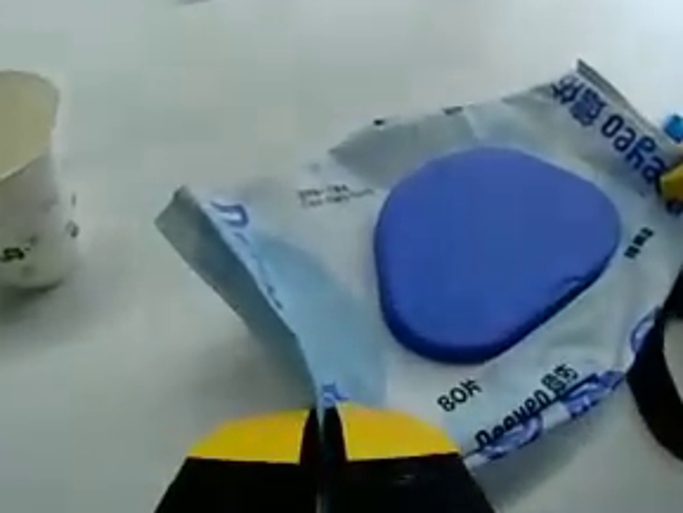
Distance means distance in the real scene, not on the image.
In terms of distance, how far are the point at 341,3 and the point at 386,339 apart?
323 mm

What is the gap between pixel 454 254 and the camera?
0.529 ft

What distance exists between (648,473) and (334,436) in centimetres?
18.6

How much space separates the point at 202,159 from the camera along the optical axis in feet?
0.850

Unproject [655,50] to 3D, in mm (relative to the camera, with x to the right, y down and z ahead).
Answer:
(353, -212, 439)

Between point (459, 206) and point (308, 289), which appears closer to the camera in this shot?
point (308, 289)

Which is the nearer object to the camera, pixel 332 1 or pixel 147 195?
pixel 147 195

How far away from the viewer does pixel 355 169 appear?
184 mm

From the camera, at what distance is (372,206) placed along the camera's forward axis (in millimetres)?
176

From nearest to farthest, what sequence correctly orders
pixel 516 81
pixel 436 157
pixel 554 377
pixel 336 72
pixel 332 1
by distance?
1. pixel 554 377
2. pixel 436 157
3. pixel 336 72
4. pixel 516 81
5. pixel 332 1

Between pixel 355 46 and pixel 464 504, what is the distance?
327 millimetres

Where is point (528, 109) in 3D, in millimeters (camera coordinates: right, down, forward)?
(88, -66, 215)

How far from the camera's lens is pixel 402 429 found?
0.341 ft

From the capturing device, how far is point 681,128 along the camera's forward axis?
277mm

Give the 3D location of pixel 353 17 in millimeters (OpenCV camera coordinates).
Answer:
(11, -187, 363)

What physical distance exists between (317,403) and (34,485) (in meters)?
0.129

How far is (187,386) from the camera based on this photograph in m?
0.193

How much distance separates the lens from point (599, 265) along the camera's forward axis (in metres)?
0.168

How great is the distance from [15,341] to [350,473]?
0.176 metres

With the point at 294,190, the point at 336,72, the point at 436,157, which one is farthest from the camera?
the point at 336,72

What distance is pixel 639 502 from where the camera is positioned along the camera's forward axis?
18.6cm

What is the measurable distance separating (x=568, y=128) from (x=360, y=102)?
13.8 cm

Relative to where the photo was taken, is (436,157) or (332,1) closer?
(436,157)
